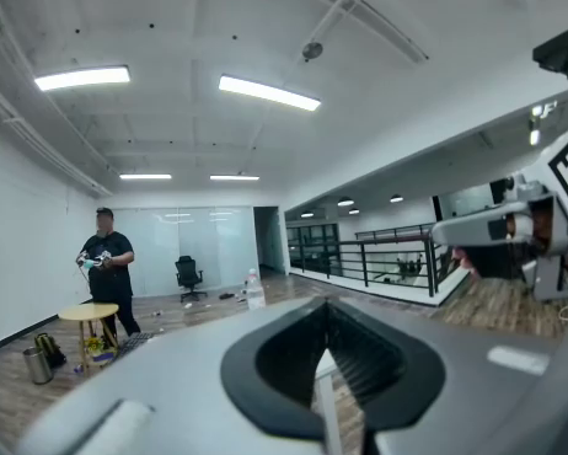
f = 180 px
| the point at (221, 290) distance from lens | 4.89 m |
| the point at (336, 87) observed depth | 2.57 m |
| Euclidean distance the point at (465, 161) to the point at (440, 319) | 6.26 m |
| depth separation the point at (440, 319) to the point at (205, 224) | 3.76 m |
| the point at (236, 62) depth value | 2.04 m |
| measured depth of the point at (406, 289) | 2.53 m |
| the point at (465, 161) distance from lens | 4.30 m |
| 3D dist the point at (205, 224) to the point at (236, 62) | 4.22 m |
